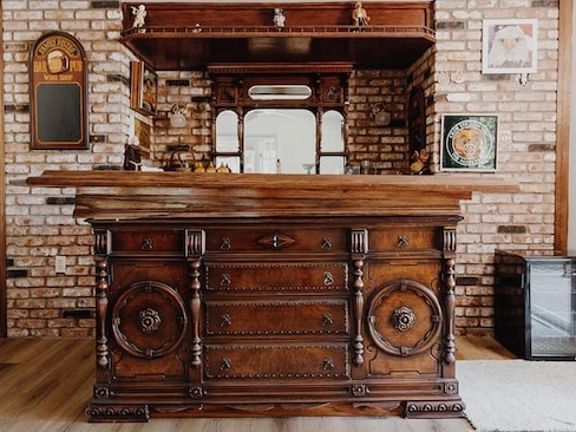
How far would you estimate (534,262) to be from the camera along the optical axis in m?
3.07

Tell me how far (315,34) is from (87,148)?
6.34 feet

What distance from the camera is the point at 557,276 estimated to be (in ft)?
10.2

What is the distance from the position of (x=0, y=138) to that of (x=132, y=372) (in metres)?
2.29

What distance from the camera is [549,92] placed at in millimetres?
3435

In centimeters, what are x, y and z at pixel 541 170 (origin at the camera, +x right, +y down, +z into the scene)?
(195, -35, 348)

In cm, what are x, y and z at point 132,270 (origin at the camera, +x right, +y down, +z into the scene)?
(-75, 26, 216)

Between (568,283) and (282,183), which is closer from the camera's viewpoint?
(282,183)

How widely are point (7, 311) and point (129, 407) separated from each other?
6.25ft

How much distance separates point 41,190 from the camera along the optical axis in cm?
338

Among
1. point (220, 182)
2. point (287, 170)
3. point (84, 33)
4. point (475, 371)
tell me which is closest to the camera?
point (220, 182)

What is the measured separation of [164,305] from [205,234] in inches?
15.8

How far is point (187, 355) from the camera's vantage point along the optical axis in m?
2.19

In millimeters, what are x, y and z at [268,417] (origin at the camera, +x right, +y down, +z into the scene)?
(-98, 999, 2256)

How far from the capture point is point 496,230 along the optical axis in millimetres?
3510

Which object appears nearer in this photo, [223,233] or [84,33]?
[223,233]

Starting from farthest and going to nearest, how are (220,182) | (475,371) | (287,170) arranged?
(287,170) → (475,371) → (220,182)

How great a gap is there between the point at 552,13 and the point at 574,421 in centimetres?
286

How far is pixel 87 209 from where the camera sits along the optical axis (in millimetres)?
2090

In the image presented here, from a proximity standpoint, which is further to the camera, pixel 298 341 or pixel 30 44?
pixel 30 44

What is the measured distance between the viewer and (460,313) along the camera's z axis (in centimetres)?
356

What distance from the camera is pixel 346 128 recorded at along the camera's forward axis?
13.3 ft

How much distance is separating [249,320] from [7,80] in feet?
9.02
